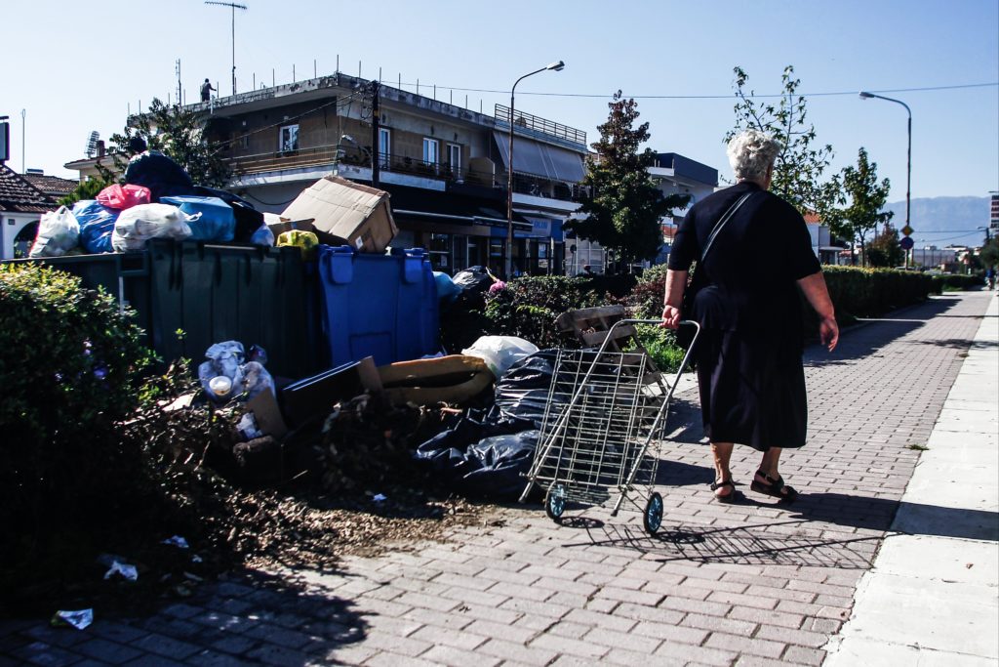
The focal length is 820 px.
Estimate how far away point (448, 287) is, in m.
8.648
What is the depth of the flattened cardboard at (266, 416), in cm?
532.0
